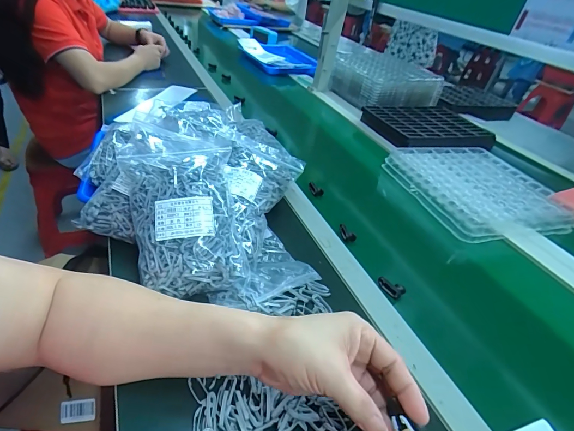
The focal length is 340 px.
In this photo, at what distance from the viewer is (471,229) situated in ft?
1.96

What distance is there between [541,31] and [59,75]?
3.574 ft

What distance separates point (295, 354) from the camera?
268 mm

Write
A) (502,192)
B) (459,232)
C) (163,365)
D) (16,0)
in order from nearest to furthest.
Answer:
(163,365)
(459,232)
(502,192)
(16,0)

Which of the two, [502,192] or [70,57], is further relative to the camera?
[70,57]

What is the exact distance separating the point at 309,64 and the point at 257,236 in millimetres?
973

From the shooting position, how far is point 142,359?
29.2 centimetres

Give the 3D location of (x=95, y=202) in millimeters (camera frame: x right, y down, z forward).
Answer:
(-269, -18, 443)

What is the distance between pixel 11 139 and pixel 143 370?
1.94m

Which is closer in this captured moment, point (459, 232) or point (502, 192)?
point (459, 232)

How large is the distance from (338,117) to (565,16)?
0.59 metres

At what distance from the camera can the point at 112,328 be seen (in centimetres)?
28.9

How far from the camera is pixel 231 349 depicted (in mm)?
282

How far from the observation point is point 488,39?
25.15 inches

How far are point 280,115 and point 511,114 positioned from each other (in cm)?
80.0

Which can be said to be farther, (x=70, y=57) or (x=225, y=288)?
(x=70, y=57)

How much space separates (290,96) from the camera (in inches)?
49.81

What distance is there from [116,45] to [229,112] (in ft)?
2.33

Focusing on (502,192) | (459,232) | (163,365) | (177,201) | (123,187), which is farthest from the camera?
(502,192)

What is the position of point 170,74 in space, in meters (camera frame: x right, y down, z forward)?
(-0.421, -0.508, 1.171)

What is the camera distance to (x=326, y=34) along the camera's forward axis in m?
1.00

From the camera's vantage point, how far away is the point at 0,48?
842mm

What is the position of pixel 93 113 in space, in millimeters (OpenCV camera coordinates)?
(-640, -337, 1043)
